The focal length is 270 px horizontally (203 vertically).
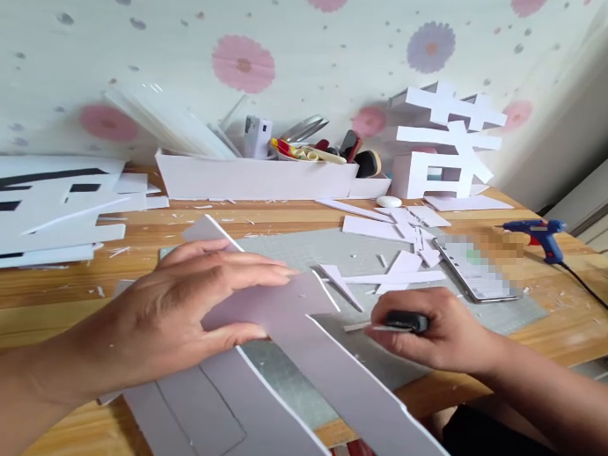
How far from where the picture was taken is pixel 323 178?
521 millimetres

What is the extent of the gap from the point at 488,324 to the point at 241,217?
409mm

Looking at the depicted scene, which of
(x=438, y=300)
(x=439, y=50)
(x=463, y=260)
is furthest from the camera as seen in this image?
(x=439, y=50)

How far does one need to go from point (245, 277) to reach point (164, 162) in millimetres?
362

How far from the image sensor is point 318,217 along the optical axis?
1.598ft

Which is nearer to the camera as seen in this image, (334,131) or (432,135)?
(432,135)

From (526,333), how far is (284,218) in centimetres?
40.8

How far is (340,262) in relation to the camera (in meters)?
0.388

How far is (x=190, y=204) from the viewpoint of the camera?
1.627ft

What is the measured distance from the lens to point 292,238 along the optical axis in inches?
16.83

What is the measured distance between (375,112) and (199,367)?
2.009 feet

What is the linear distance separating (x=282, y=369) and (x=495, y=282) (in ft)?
1.103

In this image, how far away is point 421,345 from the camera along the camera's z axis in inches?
6.46

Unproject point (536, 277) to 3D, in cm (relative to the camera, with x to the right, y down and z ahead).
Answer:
(38.0, 10.9, 38.6)

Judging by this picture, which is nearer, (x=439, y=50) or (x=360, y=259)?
(x=360, y=259)

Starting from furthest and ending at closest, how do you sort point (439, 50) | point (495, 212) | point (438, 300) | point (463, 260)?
1. point (495, 212)
2. point (439, 50)
3. point (463, 260)
4. point (438, 300)

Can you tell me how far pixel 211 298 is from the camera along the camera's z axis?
0.154 metres

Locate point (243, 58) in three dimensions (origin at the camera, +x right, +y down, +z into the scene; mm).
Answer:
(-90, -354, 477)

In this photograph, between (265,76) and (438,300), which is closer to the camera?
(438,300)

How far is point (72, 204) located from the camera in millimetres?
406

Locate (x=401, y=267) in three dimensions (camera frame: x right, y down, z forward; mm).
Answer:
(143, 76, 382)

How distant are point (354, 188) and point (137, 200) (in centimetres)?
35.1

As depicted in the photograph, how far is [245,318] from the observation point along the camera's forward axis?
0.199 m
